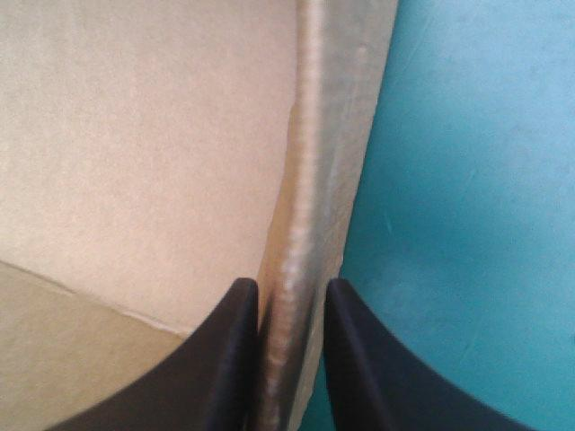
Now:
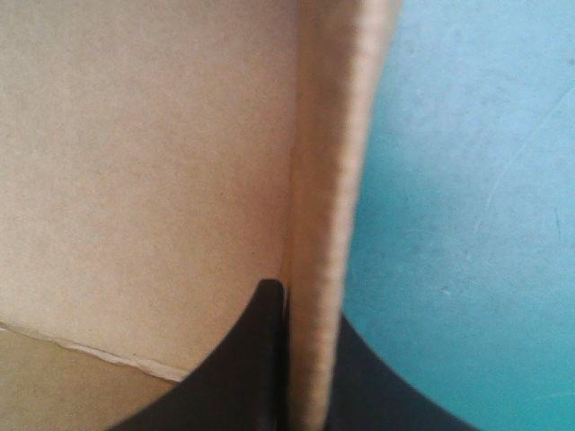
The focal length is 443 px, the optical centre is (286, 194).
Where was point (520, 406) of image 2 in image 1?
hidden
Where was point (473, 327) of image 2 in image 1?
hidden
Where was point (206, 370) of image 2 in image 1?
on the gripper
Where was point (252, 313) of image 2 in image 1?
on the gripper
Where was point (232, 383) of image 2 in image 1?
on the gripper
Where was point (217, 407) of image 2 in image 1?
on the gripper
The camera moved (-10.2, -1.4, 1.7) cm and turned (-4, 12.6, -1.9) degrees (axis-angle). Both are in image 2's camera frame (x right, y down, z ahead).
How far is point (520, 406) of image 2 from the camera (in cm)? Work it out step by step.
Match in image 1: hidden, so can't triangulate
Depth ≈ 18.5 cm
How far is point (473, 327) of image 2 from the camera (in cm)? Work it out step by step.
Match in image 1: hidden, so can't triangulate
Depth ≈ 18.0 cm
